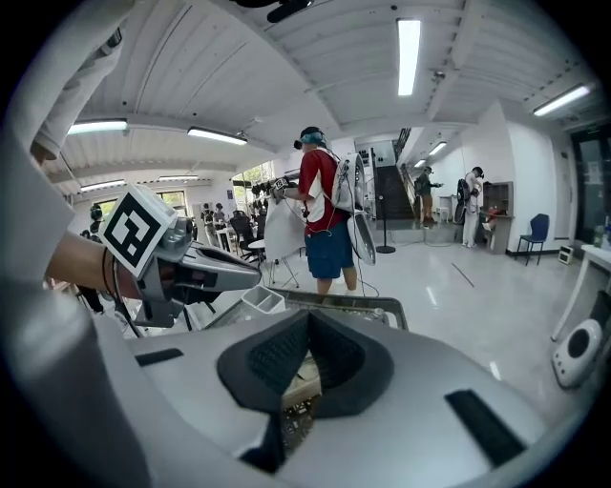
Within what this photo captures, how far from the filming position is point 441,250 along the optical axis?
2.168 meters

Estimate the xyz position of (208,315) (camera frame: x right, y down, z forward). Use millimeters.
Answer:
(-1155, 871, 1320)

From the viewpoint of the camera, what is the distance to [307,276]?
2.075 m

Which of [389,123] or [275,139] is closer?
[389,123]

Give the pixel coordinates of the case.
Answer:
(301, 384)

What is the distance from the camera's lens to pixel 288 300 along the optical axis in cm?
54.0

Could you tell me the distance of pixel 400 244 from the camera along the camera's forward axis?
2857 mm

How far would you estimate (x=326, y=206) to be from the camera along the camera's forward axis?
37.46 inches

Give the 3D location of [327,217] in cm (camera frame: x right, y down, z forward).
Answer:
(12.2, -15.0, 96.1)

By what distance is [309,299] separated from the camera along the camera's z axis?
52.8 cm

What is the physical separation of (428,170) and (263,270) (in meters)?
4.887

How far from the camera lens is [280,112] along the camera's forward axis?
85.05 inches

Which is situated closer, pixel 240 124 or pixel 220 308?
pixel 220 308

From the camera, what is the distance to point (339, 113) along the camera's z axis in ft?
7.760

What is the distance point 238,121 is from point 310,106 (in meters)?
1.415

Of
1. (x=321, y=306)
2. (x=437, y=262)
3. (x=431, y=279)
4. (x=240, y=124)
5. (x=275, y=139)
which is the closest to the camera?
(x=321, y=306)

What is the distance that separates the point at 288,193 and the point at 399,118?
11.079 feet

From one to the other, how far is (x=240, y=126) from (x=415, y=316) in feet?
13.272
